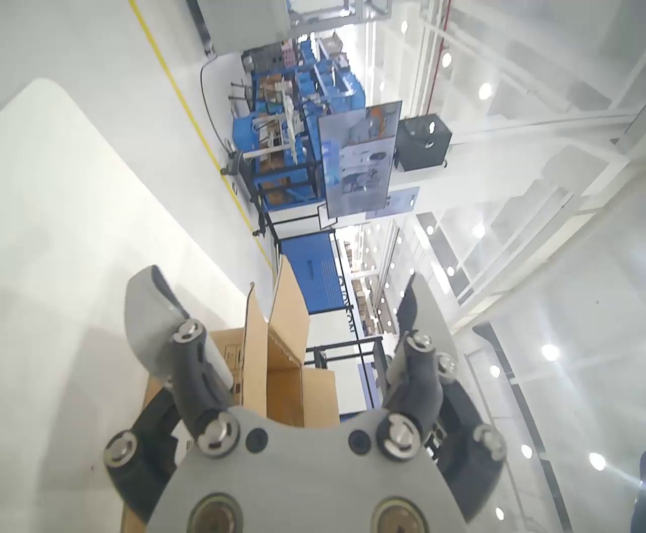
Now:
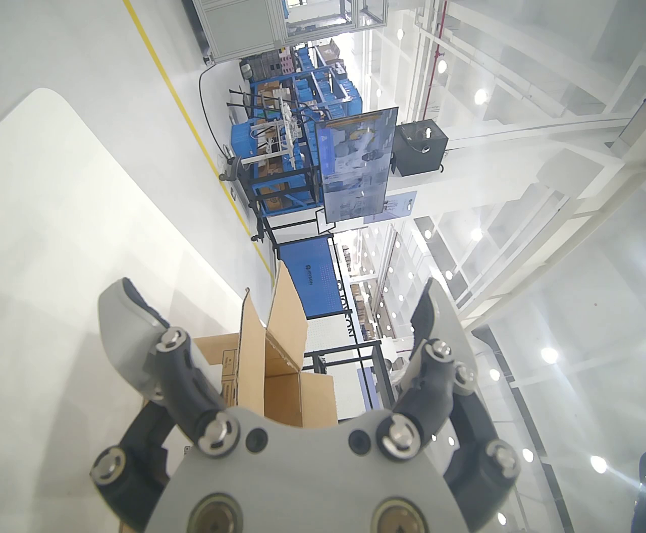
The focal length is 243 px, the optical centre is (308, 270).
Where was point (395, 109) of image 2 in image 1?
[399, 103]
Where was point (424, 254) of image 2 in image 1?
[426, 250]
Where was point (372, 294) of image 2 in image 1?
[373, 289]
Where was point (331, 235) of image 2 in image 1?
[332, 230]
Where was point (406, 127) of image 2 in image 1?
[410, 121]
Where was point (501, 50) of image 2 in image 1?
[507, 44]
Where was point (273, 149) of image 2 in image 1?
[275, 143]
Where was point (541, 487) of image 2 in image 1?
[540, 483]
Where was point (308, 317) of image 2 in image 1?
[309, 312]
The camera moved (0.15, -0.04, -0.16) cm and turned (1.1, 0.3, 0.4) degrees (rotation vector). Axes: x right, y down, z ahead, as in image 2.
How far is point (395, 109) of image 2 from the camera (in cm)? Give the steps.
Same point in image 1: (399, 103)
Lens distortion: small
Without the rotation = (399, 103) rotated by (-1.1, -0.3, -0.4) degrees = (395, 109)
Parallax in x = 395 − 395 = 0 px, too small to triangulate
Depth ≈ 230.2 cm
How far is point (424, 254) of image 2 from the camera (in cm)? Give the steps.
Same point in image 1: (426, 250)
Lens distortion: small
Without the rotation = (426, 250) rotated by (-1.1, -0.3, -0.4) degrees = (424, 254)
Parallax in x = 424 − 424 = 0 px, too small to triangulate
Depth ≈ 537.3 cm
